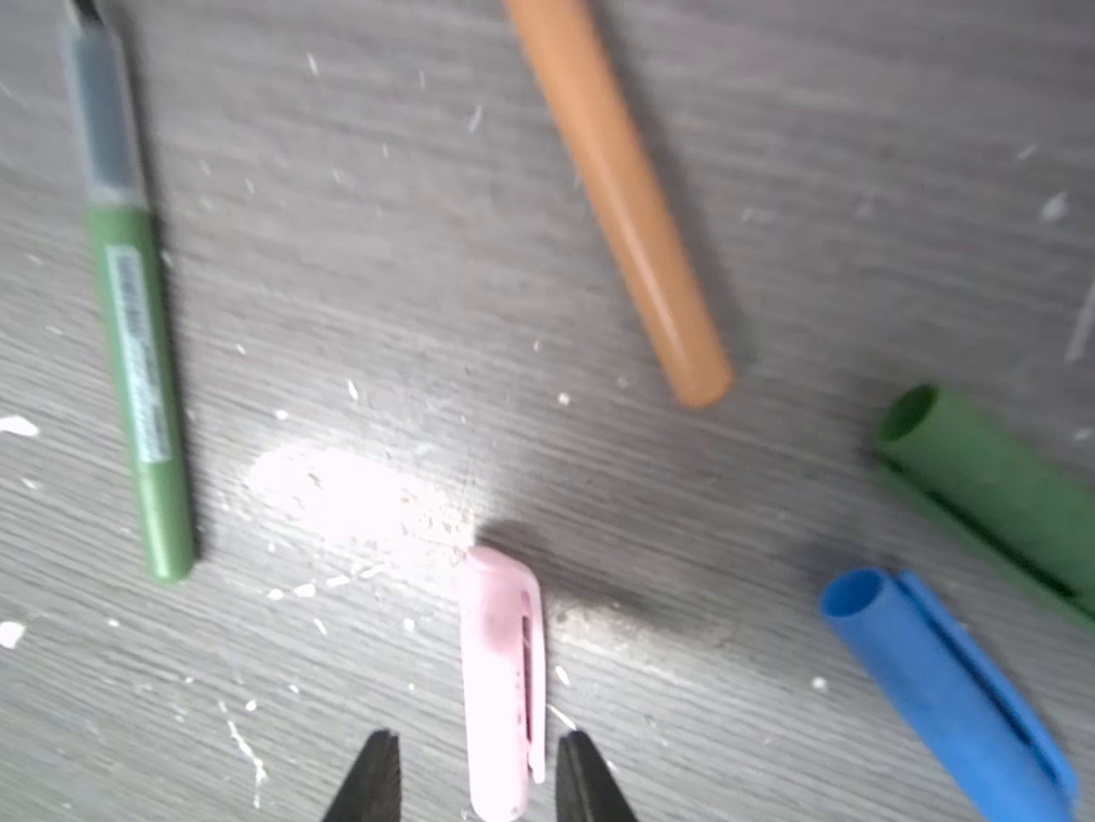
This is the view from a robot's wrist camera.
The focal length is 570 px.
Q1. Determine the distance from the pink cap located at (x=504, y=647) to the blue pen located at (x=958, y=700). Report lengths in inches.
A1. That's roughly 3.2 in.

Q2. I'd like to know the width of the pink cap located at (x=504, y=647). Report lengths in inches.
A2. 0.7 in, roughly.

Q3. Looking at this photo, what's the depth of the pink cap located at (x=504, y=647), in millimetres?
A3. Somewhere near 122 mm.

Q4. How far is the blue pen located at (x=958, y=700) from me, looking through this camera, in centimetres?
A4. 10.0 cm.

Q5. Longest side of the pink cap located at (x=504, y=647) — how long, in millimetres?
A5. 60 mm.

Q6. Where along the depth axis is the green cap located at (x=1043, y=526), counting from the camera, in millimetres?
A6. It's 91 mm away.

